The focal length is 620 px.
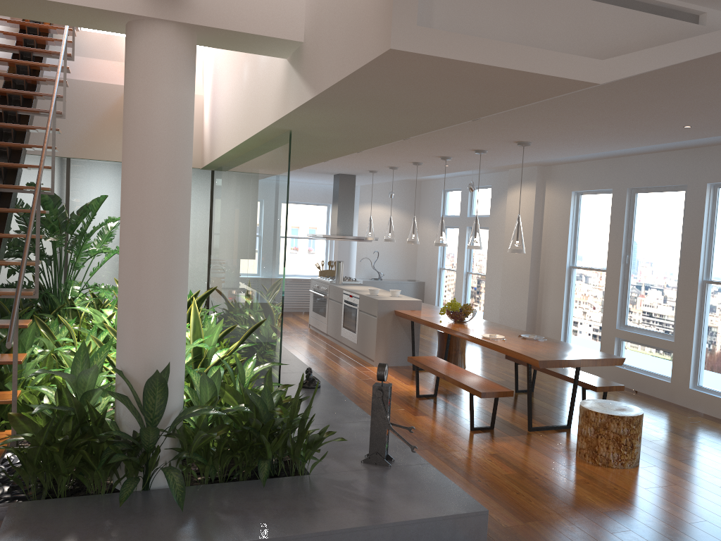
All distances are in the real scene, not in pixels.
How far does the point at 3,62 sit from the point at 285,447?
14.9 ft

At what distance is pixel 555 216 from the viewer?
28.2 feet

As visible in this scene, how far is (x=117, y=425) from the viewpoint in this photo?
303 centimetres

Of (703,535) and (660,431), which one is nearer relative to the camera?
(703,535)

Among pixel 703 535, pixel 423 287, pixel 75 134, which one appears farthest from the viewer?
pixel 423 287

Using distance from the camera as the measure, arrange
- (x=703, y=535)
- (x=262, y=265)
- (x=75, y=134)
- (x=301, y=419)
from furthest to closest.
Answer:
(x=75, y=134)
(x=262, y=265)
(x=703, y=535)
(x=301, y=419)

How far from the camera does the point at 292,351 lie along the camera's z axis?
331 inches

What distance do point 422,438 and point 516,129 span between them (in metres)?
2.59

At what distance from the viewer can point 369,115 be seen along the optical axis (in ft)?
10.8

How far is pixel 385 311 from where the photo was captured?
25.2ft

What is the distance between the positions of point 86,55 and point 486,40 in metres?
5.92

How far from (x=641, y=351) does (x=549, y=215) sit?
2347 millimetres

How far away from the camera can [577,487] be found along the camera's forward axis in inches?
167

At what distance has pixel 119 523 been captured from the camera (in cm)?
264

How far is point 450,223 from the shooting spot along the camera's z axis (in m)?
11.4

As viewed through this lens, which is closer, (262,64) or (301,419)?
(301,419)

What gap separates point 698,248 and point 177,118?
18.4ft

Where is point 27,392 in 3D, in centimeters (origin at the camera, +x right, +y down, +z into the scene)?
(-190, 70, 356)

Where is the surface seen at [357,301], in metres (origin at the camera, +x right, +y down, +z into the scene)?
(-0.04, 0.41, 8.30)

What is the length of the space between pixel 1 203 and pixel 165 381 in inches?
98.5

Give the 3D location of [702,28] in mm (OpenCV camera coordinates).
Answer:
(1486, -1051, 2714)

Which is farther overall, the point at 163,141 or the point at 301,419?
the point at 301,419

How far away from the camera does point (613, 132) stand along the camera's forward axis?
4.86 m
